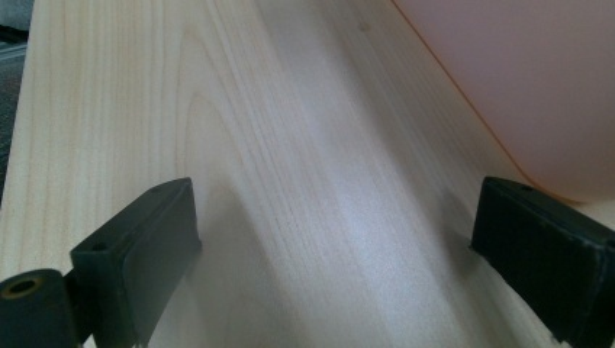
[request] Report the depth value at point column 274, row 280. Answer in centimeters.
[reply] 9.6 centimeters.
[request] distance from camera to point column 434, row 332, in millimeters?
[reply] 90 millimeters.
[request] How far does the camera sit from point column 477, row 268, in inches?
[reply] 3.8 inches.
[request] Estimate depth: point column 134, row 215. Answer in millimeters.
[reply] 69 millimeters.
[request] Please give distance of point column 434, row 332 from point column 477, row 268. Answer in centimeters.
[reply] 2.4 centimeters.
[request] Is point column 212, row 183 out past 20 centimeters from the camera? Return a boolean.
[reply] False
